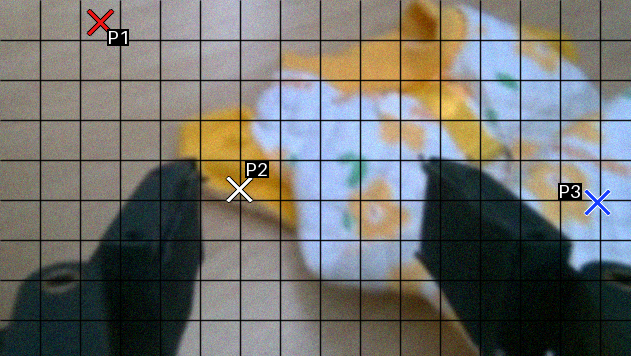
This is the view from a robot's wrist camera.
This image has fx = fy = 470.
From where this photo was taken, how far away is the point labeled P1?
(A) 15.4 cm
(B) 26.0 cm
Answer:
B
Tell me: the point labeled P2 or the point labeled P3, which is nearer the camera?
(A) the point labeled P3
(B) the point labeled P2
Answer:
A
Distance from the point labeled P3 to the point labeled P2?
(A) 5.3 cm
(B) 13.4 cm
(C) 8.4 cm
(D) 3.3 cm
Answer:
B
